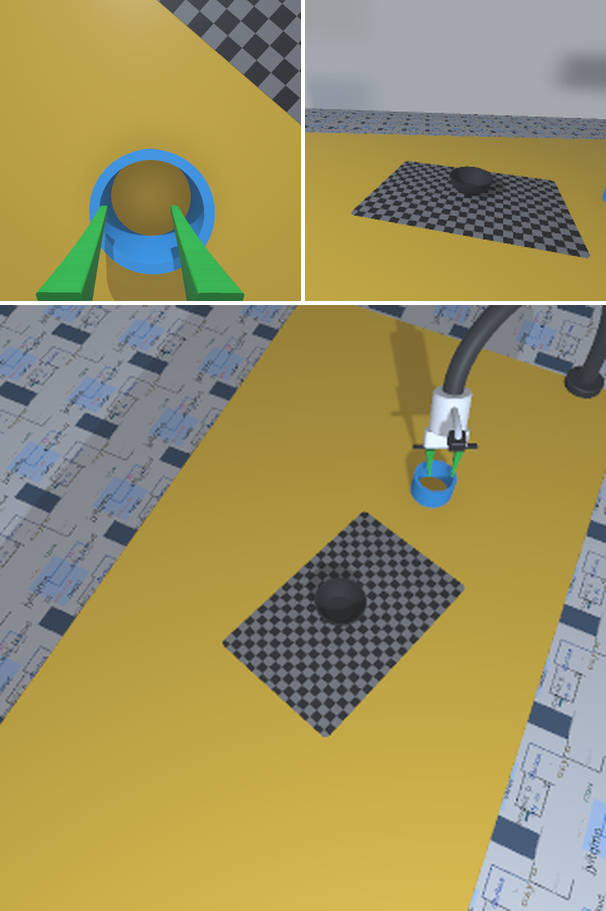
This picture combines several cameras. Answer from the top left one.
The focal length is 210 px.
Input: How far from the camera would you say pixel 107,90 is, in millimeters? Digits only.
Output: 197
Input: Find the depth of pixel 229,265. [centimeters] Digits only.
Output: 20
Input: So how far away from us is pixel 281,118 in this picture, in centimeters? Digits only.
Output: 20
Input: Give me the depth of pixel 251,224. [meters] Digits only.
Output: 0.20
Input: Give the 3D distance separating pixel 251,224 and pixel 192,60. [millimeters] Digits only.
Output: 163
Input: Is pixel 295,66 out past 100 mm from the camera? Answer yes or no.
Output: Yes.
